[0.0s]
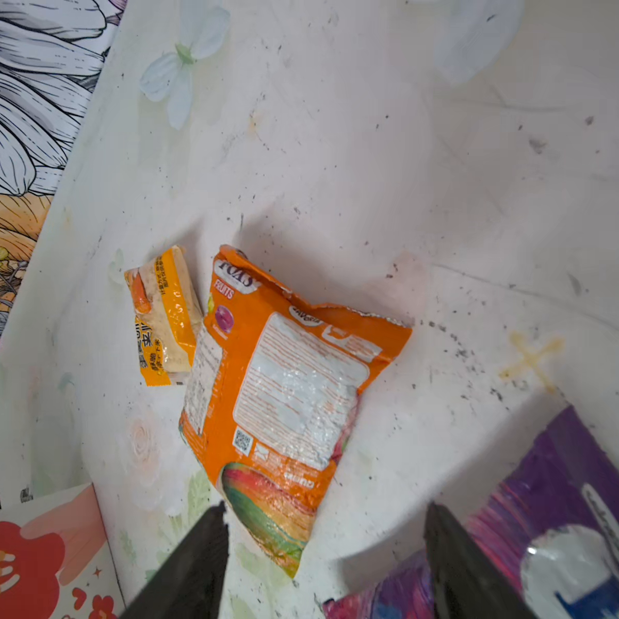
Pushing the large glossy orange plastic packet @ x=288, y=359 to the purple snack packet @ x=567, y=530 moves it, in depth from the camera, closer
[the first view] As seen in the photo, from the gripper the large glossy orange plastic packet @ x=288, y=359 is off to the left.
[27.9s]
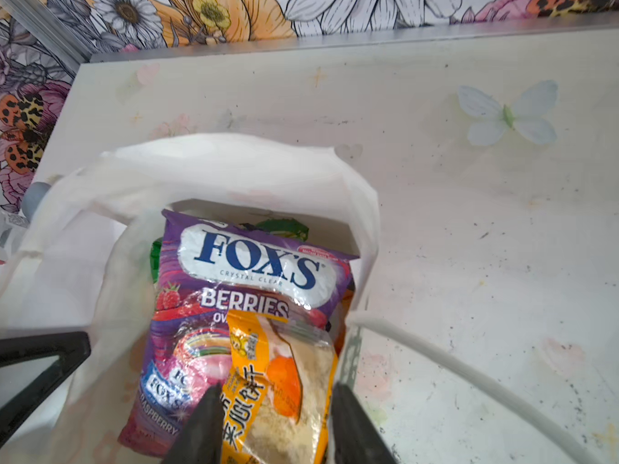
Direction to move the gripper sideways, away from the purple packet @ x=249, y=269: right.
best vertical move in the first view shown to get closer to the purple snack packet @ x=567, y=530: down
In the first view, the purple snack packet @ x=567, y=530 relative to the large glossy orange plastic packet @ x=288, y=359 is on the right.
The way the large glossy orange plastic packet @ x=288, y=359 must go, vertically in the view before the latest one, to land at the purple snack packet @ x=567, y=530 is down.
